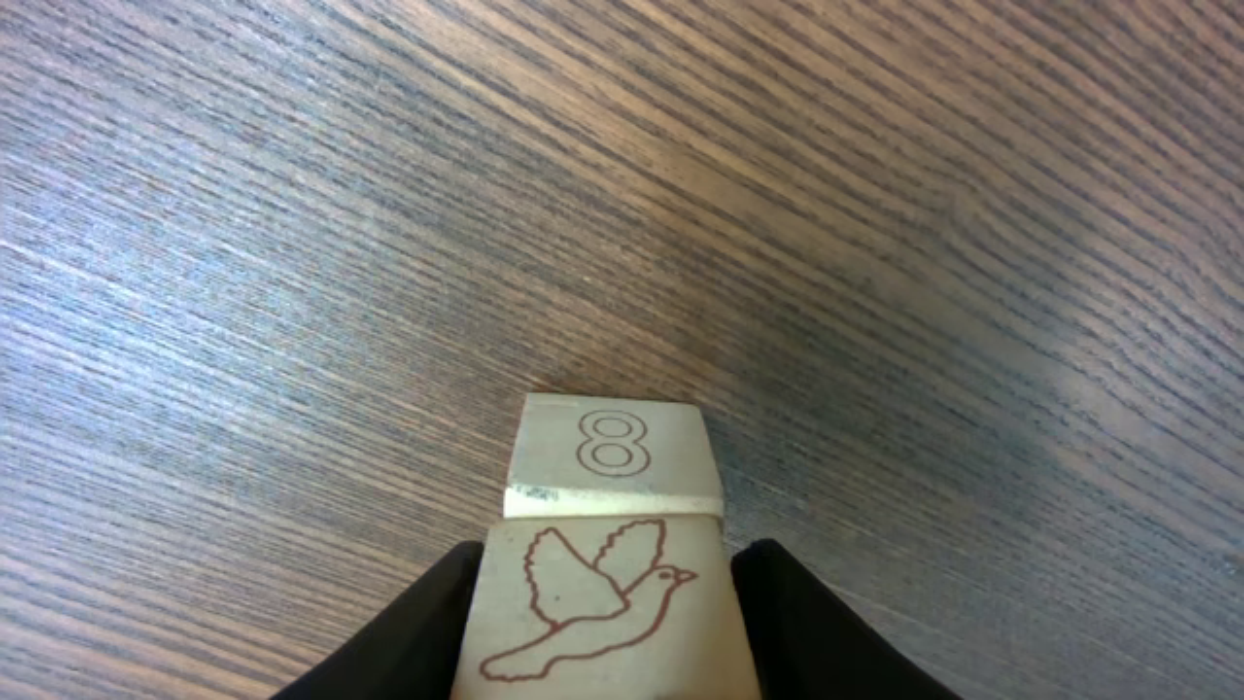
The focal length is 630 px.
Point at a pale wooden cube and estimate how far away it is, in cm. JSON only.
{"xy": [607, 619], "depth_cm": 7.0}
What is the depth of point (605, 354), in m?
0.110
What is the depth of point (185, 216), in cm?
9.9
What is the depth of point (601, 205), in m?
0.100
